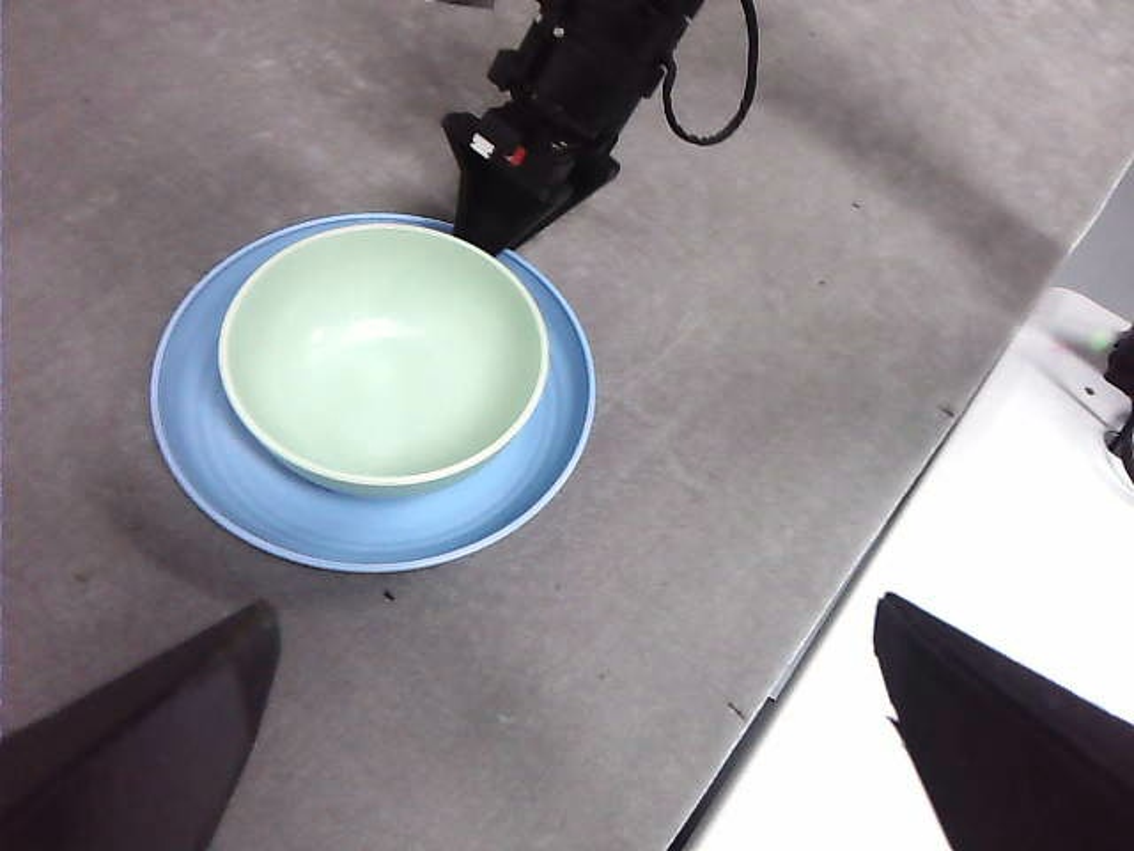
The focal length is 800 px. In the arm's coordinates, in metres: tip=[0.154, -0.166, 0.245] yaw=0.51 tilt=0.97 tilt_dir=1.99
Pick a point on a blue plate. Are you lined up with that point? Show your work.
Blue plate: at (286, 515)
Spot straight below the gripper: (514, 844)
Error right in the image ≈ -0.106 m
Error up in the image ≈ 0.127 m
Image right, in the arm's axes = (cos(yaw), sin(yaw)) = (cos(0.51), sin(0.51)) = (0.873, 0.488)
Image up, in the arm's axes = (-sin(yaw), cos(yaw)) = (-0.488, 0.873)
Move = error right · image right + error up · image up = -0.106 · (0.873, 0.488) + 0.127 · (-0.488, 0.873) = (-0.155, 0.059) m
New position = tip + move = (0.154, -0.166) + (-0.155, 0.059) = (-0.001, -0.107) m
Length of the move = √((-0.155)² + 0.059²) = 0.166 m
Lined up (within 0.02 m)? 0.166 ≥ 0.02, so no
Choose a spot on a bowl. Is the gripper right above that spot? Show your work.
Bowl: at (383, 346)
Spot straight below the gripper: (514, 844)
Error right in the image ≈ -0.076 m
Error up in the image ≈ 0.221 m
Image right, in the arm's axes = (cos(yaw), sin(yaw)) = (cos(0.51), sin(0.51)) = (0.873, 0.488)
Image up, in the arm's axes = (-sin(yaw), cos(yaw)) = (-0.488, 0.873)
Move = error right · image right + error up · image up = -0.076 · (0.873, 0.488) + 0.221 · (-0.488, 0.873) = (-0.174, 0.156) m
New position = tip + move = (0.154, -0.166) + (-0.174, 0.156) = (-0.020, -0.010) m
Length of the move = √((-0.174)² + 0.156²) = 0.234 m
Lined up (within 0.02 m)? 0.234 ≥ 0.02, so no
